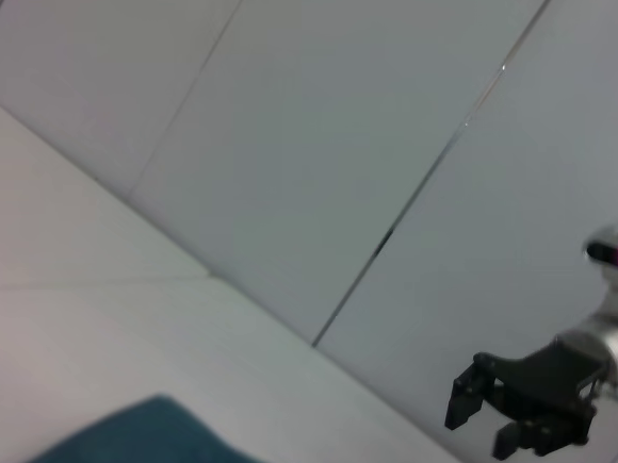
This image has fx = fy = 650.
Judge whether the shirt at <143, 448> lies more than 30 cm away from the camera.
yep

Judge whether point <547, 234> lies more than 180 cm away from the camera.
nope

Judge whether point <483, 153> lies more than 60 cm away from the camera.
yep

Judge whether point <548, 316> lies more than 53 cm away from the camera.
yep

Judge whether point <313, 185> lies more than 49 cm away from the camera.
yep

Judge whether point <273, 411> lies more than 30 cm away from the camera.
yep

